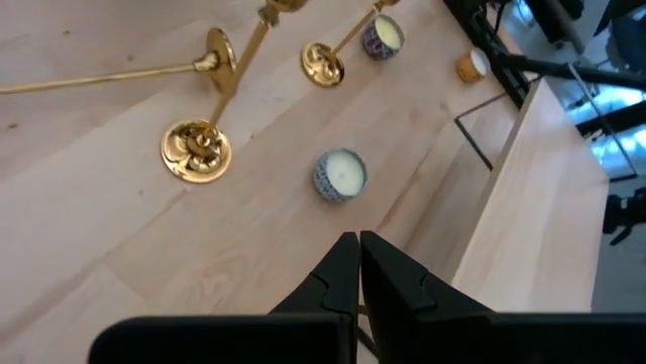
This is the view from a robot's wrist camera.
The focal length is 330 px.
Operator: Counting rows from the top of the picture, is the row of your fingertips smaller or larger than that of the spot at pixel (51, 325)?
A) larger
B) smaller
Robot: B
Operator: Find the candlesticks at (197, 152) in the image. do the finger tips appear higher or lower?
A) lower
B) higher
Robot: A
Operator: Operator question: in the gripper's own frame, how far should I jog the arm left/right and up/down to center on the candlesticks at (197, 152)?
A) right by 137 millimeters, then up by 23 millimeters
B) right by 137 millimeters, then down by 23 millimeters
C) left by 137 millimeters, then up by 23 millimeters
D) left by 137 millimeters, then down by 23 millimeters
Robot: D
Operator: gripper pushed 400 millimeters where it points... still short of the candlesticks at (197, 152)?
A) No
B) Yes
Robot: A
